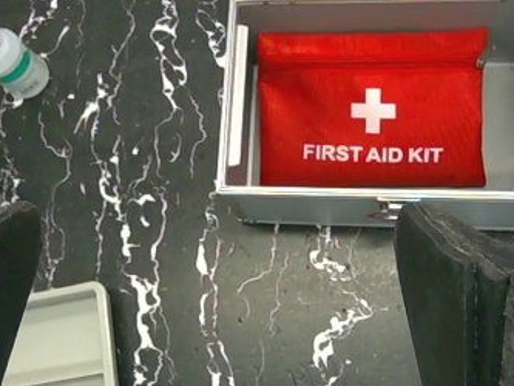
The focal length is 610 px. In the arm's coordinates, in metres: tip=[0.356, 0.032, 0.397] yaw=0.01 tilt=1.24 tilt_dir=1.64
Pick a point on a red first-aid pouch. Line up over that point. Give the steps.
Red first-aid pouch: at (363, 108)
Spot straight below the gripper: (305, 321)
Error right in the picture ≈ 0.057 m
Error up in the picture ≈ 0.163 m
Picture right, in the arm's axes = (cos(yaw), sin(yaw)) = (cos(0.01), sin(0.01)) = (1.000, 0.010)
Picture up, in the arm's axes = (-sin(yaw), cos(yaw)) = (-0.010, 1.000)
Move = error right · picture right + error up · picture up = 0.057 · (1.000, 0.010) + 0.163 · (-0.010, 1.000) = (0.055, 0.164) m
Target = tip + move = (0.356, 0.032) + (0.055, 0.164) = (0.411, 0.196) m
Length of the move = √(0.055² + 0.164²) = 0.173 m
Lined up to begin with (within 0.02 m)? 0.173 ≥ 0.02, so no
